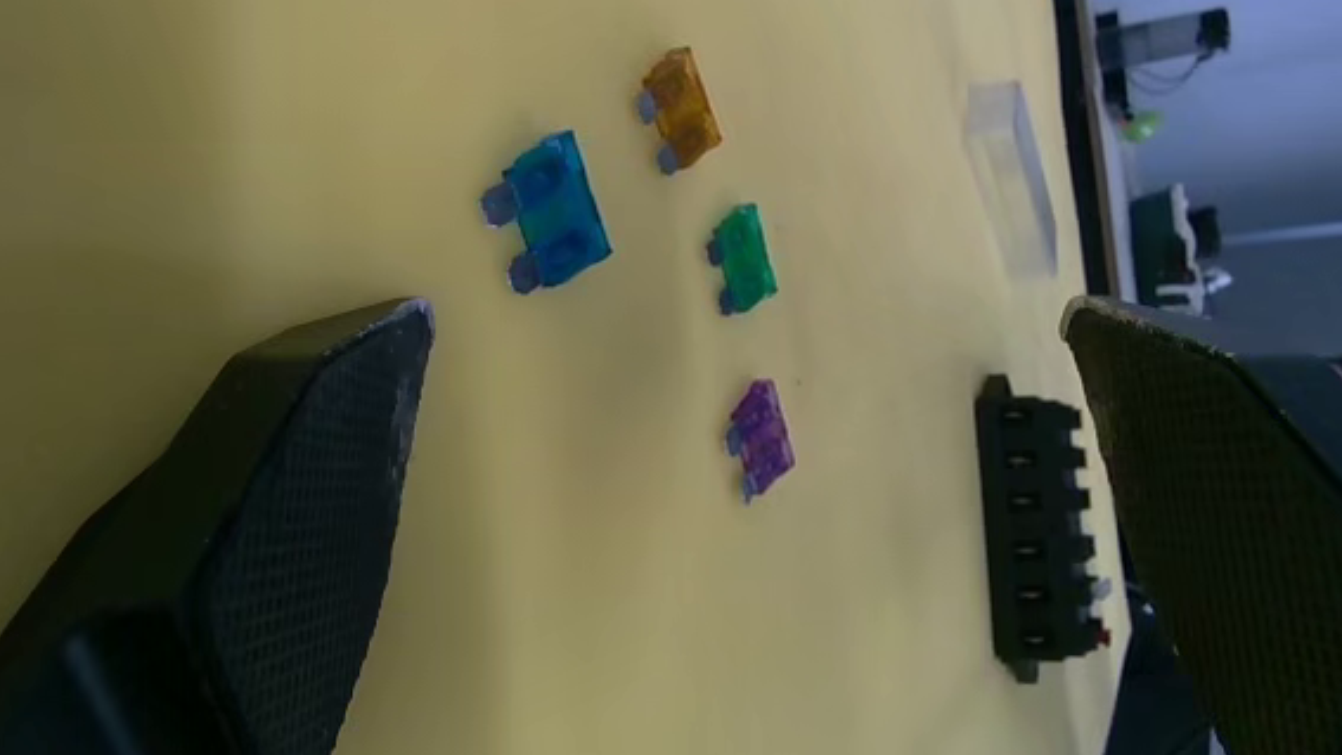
Is the black fuse box more than 80 mm in width?

No

how long is the black fuse box

Approx. 88 mm

What's the distance to the black fuse box from the camera position?

Approx. 314 mm

